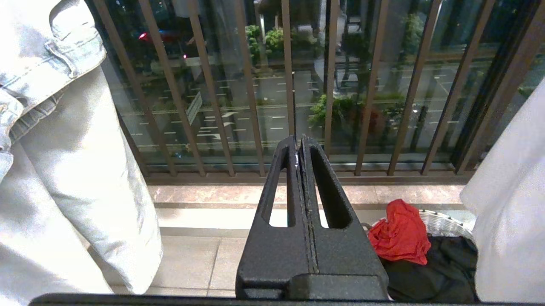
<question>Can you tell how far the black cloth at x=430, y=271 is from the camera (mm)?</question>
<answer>783 mm</answer>
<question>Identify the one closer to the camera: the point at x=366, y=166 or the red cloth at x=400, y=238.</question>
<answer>the red cloth at x=400, y=238</answer>
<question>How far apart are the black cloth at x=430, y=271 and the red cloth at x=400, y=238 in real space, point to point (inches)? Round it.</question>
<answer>5 in</answer>
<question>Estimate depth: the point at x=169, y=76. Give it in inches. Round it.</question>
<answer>37 in</answer>
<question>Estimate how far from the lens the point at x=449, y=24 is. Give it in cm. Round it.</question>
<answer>76 cm</answer>
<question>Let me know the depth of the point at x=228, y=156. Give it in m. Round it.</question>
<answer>1.09 m</answer>
